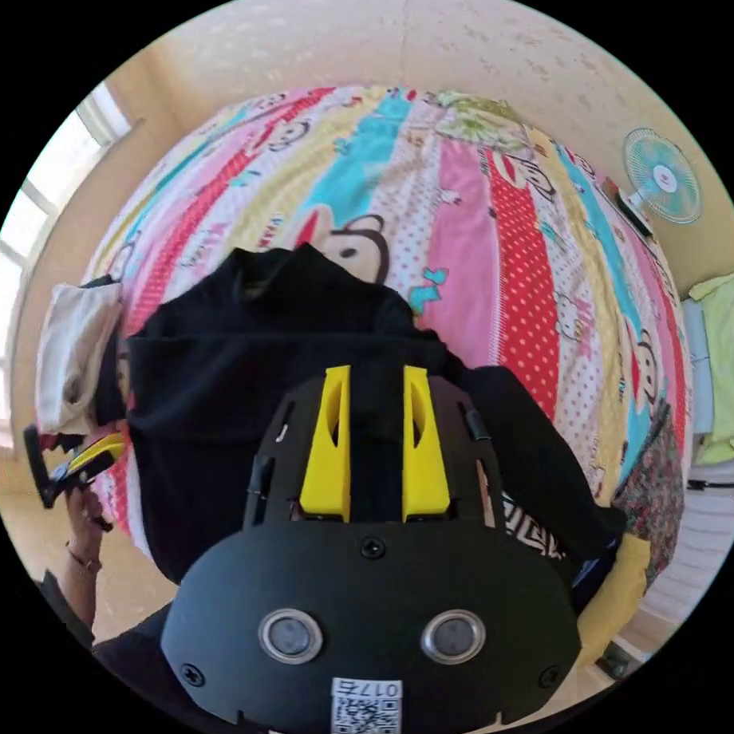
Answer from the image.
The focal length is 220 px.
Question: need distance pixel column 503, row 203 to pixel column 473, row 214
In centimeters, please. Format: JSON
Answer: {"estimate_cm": 11.4}

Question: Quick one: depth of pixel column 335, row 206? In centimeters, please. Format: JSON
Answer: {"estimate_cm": 35.0}

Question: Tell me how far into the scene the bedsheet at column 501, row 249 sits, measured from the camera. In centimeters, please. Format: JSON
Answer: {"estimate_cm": 32.7}

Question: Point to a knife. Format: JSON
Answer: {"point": null}

